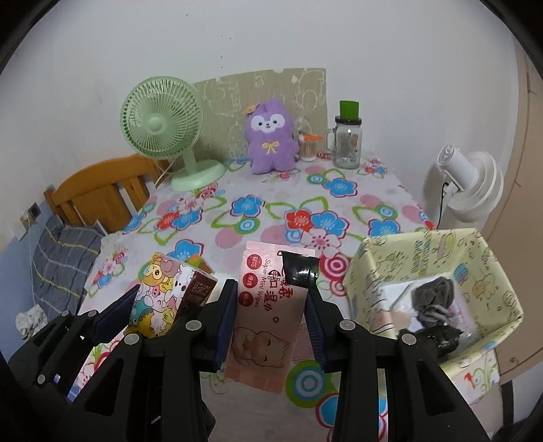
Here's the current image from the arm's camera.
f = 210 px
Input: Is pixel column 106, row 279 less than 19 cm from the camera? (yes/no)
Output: no
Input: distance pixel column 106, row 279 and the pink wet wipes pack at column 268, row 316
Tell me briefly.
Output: 39.7 cm or so.
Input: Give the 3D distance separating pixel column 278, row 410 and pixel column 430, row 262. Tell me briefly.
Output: 25.6 cm or so.
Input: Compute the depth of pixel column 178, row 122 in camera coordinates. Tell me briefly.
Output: 38.6 cm.
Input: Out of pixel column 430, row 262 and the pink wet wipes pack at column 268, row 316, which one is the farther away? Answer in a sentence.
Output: Pixel column 430, row 262 is further.
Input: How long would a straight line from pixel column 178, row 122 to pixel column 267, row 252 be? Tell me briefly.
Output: 42.2 cm or so.
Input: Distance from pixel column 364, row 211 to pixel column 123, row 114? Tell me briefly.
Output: Just about 59.0 cm.
